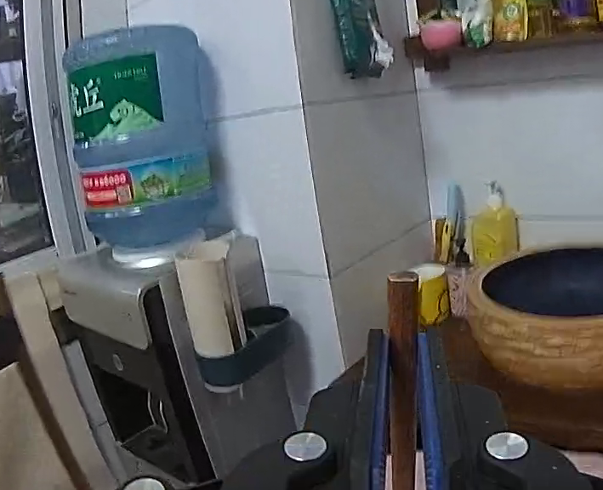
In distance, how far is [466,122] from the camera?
108.3 cm

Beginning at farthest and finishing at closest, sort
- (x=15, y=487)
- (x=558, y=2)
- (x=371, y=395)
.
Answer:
1. (x=15, y=487)
2. (x=558, y=2)
3. (x=371, y=395)

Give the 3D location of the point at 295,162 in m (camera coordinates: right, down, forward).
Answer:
(-0.012, -0.140, 0.894)

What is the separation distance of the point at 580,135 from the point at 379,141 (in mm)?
415

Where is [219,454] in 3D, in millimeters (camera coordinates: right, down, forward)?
(-168, 397, 939)

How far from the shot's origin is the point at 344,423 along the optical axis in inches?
3.56

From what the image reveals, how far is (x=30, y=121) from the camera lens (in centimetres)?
101.1

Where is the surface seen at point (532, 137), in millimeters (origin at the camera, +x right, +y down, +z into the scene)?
(477, -224, 997)

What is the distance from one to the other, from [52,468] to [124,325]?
0.461 m

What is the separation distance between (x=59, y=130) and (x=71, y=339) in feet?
1.444

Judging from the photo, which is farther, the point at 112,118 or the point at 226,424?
the point at 226,424

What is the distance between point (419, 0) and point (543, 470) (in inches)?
45.04

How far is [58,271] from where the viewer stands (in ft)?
3.263

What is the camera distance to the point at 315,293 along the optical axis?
3.134 feet

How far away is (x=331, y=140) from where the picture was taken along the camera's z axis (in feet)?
2.991

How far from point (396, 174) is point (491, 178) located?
21.2 cm

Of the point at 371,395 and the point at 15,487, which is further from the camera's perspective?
the point at 15,487

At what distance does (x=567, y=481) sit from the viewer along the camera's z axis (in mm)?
64

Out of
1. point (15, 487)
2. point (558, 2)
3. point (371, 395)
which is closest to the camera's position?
point (371, 395)

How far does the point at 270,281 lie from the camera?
1.020 meters

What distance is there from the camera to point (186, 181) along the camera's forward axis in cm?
90.2

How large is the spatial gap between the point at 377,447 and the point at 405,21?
1158mm

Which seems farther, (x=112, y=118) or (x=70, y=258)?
(x=70, y=258)
